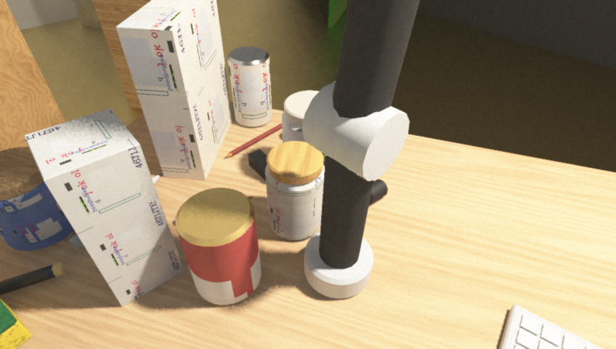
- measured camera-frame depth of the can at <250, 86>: 58.7 cm
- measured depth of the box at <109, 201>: 31.2 cm
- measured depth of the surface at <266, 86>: 60.4 cm
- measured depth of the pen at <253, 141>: 60.3 cm
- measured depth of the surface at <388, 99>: 26.6 cm
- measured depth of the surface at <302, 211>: 42.2 cm
